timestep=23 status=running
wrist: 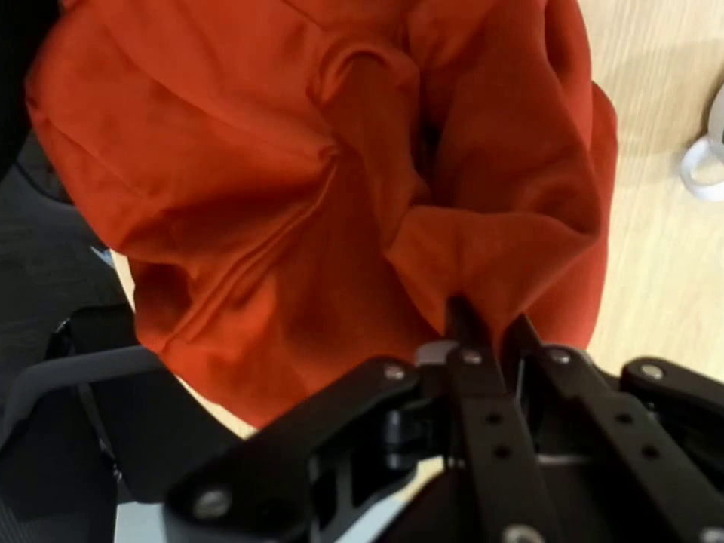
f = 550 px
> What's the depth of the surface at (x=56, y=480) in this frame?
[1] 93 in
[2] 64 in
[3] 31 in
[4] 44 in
[3]
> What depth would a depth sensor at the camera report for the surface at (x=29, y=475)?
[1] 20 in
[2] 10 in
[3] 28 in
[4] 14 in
[3]
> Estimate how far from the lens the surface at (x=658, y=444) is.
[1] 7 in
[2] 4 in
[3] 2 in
[2]
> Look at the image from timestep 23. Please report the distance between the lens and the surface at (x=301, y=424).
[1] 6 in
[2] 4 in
[2]
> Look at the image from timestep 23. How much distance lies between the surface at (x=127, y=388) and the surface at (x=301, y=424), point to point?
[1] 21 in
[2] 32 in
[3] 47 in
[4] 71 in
[2]
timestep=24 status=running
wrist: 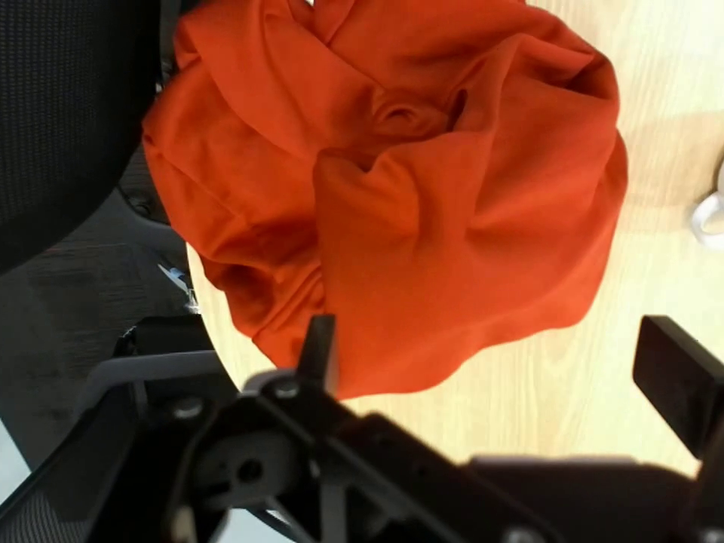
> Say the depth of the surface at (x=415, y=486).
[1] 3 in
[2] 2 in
[1]
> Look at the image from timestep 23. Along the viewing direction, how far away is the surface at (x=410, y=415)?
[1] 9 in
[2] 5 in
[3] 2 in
[2]
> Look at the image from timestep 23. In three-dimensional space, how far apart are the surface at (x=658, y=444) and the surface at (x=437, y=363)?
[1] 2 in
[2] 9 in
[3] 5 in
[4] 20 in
[1]
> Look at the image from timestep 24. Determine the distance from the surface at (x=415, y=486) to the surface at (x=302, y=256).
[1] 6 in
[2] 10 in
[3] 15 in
[3]
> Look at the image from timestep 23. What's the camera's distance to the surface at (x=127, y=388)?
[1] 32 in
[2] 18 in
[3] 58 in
[1]
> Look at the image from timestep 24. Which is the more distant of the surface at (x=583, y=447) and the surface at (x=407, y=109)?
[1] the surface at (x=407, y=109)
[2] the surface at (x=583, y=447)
[2]
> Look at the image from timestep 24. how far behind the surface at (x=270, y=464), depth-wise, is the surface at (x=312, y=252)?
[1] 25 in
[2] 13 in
[2]
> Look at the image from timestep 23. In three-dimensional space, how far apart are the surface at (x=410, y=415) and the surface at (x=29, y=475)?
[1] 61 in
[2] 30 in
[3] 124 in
[2]
